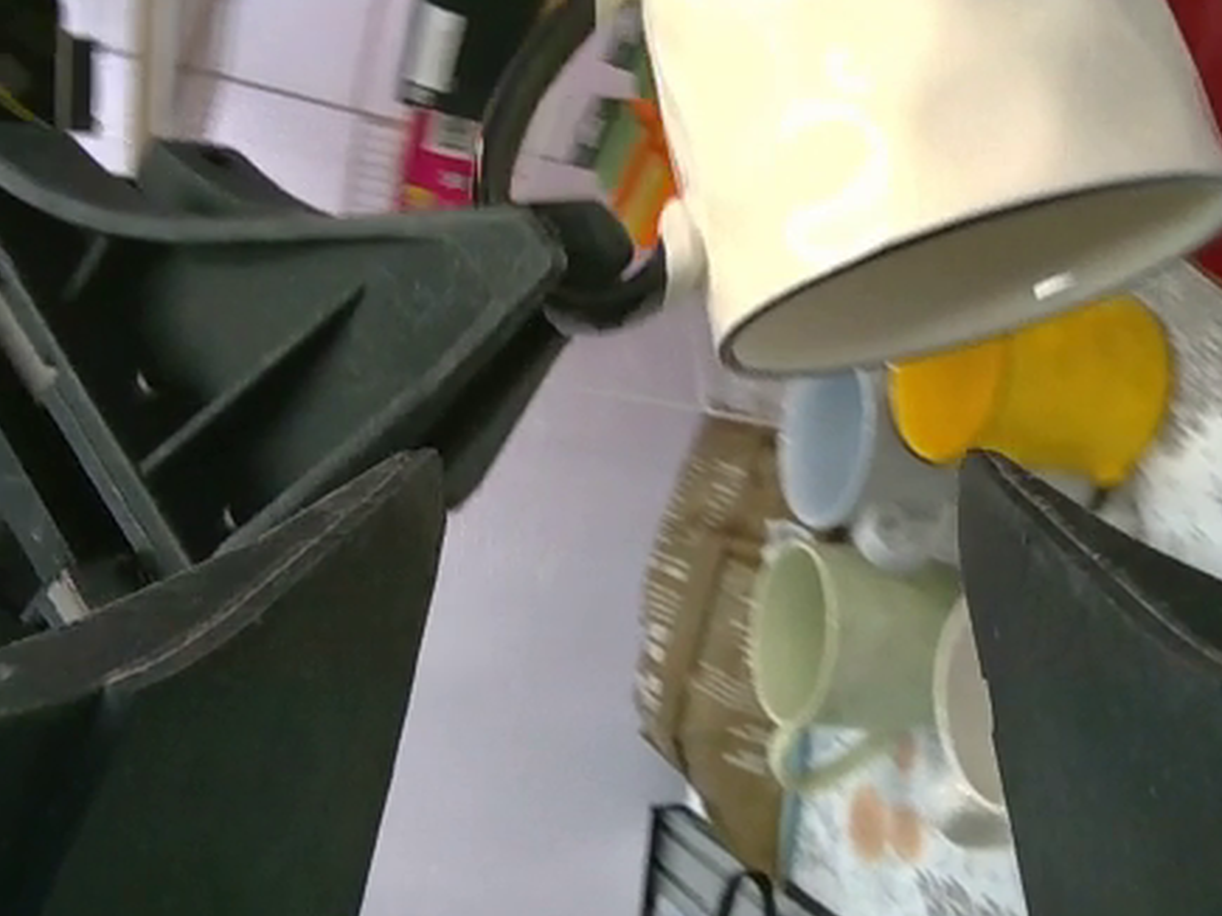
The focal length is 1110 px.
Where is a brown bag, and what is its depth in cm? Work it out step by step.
Pixel: (703, 717)
Edge pixels: (709, 818), (713, 419)
Span in the image = sqrt((713 - 709)^2 + (818 - 419)^2) = 399 px
Physical span ≈ 26.4 cm
Depth = focal length * physical span / span in the image = 1110 * 26.4 / 399 = 73.4 cm
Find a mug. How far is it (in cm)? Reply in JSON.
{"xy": [942, 133], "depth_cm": 15.4}
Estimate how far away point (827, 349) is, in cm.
20.8
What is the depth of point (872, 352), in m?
0.216
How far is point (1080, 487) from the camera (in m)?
0.449
